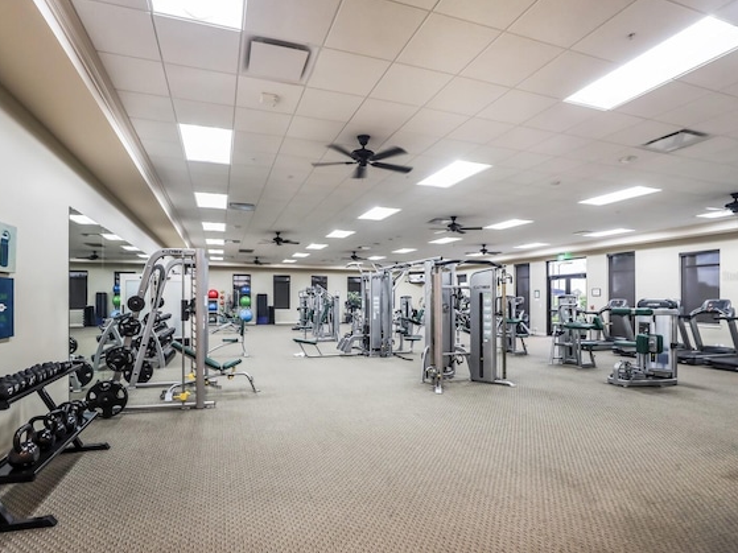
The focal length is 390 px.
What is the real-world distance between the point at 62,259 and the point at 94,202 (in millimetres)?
1335

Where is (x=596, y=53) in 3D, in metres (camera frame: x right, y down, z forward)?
(1.56, -1.55, 2.81)

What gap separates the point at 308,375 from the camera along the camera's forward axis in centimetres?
629

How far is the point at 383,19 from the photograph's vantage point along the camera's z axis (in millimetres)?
2448

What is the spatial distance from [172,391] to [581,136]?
5502mm

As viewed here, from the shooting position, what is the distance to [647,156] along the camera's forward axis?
4828 mm

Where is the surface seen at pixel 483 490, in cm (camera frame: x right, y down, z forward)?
(73, 138, 258)

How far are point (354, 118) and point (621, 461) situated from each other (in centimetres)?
364

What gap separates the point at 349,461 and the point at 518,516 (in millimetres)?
1225

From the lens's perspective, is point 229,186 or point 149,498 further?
point 229,186

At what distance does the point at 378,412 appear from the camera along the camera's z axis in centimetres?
430

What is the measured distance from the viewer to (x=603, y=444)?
11.3 feet

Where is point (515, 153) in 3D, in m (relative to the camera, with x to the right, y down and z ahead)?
(1.71, -1.45, 4.73)

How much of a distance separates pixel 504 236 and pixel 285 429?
8.70m

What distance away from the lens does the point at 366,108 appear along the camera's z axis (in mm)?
3615

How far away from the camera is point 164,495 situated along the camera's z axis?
2.39 m

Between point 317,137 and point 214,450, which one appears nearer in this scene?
point 214,450

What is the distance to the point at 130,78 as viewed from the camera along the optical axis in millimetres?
3007

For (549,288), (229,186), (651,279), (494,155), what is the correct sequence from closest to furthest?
(494,155)
(229,186)
(651,279)
(549,288)

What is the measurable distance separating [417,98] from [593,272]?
1068 centimetres

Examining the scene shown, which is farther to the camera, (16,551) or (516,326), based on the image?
(516,326)

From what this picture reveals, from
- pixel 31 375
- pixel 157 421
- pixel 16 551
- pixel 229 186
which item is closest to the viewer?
pixel 16 551

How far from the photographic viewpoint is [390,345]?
836 centimetres
